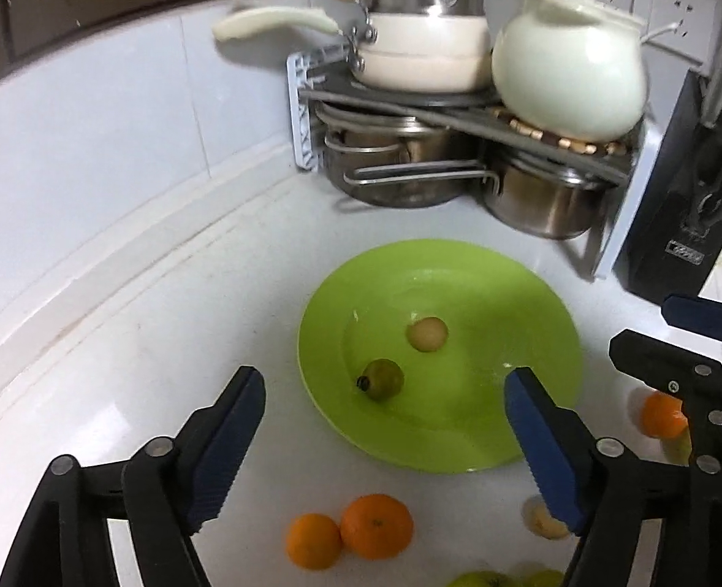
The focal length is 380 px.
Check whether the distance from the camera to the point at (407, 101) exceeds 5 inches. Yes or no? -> Yes.
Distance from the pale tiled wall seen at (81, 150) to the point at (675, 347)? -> 17.3 inches.
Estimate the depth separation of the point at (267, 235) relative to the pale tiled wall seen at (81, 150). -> 5.5 inches.
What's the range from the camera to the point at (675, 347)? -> 4.4 inches.
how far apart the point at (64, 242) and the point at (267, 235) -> 8.8 inches.
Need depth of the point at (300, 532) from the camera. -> 6.8 inches.
